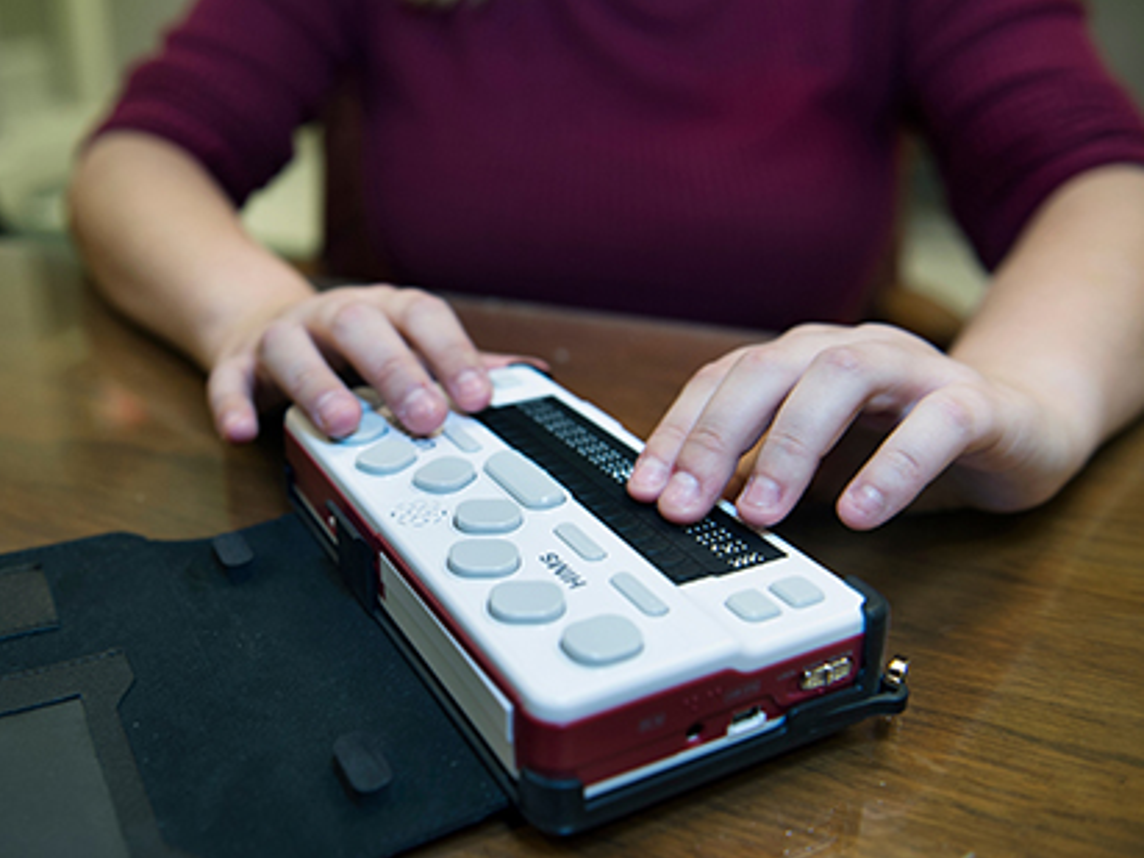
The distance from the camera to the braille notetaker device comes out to 29.4 centimeters.
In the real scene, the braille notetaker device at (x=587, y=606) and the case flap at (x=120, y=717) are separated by 11.1 centimeters, point to point.
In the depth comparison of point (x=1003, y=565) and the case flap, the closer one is the case flap.
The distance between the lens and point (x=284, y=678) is 31.9 centimeters.
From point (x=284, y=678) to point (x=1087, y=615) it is 21.7 centimeters.
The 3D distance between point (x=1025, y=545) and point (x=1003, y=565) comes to 1.5 centimeters.
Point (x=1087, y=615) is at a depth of 36.0 centimeters.
